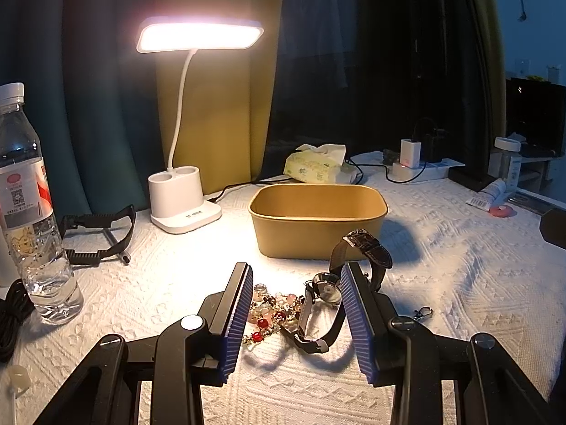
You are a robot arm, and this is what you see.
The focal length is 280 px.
Q: For someone standing behind the camera and facing the same way, is the black-strap watch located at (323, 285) to their left or right of the white desk lamp?
A: right
Q: Would it be a mistake to say the black-strap watch is farther from the camera than the white desk lamp?
A: yes
Q: To give the white desk lamp more sideways clearance from the black-strap watch, which way should the white desk lamp be slid in the image, left or right?
A: left
